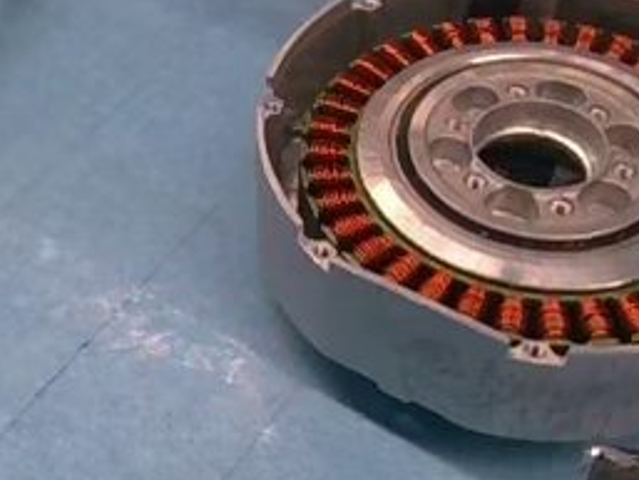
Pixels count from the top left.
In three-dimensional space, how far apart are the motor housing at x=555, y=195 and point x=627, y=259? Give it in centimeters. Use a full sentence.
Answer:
The Euclidean distance from the motor housing at x=555, y=195 to point x=627, y=259 measures 1.7 centimeters.
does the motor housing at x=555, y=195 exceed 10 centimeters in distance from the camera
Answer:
Yes
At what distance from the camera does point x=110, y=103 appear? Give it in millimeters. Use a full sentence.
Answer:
The range from the camera to point x=110, y=103 is 235 millimeters.
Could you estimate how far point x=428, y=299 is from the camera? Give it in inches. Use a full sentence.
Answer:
Point x=428, y=299 is at a depth of 6.4 inches.
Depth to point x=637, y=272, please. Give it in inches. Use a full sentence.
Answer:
Point x=637, y=272 is at a depth of 6.8 inches.
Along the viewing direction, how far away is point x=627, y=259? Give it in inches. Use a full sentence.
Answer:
The camera sees point x=627, y=259 at a depth of 6.9 inches.
